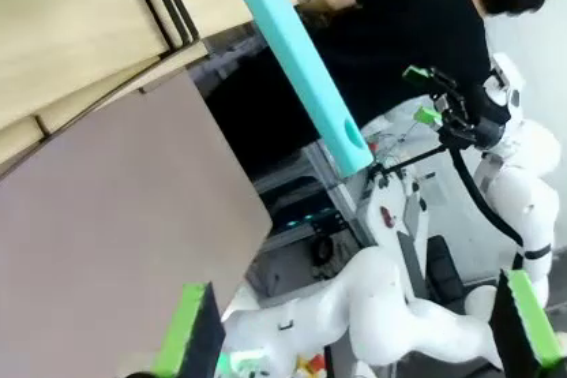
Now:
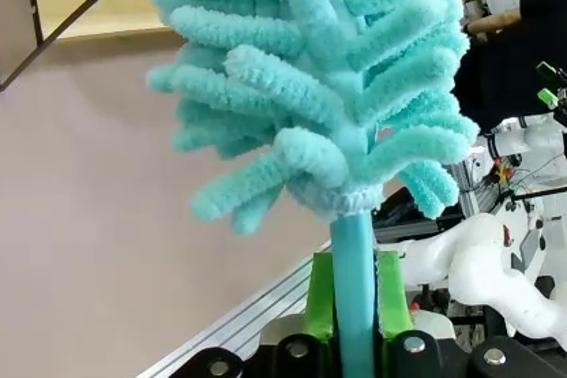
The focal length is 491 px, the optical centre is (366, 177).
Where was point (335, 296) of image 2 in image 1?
moved
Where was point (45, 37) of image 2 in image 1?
out of view
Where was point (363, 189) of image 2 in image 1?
moved
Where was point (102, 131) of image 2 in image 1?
out of view
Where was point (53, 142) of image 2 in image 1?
out of view
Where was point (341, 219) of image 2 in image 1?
moved
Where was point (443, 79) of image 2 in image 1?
moved
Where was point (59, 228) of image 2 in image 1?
out of view
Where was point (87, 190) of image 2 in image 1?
out of view
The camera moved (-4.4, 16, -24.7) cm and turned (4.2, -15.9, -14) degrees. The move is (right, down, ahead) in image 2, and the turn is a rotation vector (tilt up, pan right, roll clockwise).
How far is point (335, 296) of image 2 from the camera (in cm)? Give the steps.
Match in image 1: it moved, so can't triangulate
Depth ~ 11.9 cm
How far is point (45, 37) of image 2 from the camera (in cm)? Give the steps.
Match in image 1: out of view, so can't triangulate
Depth ~ 42.1 cm
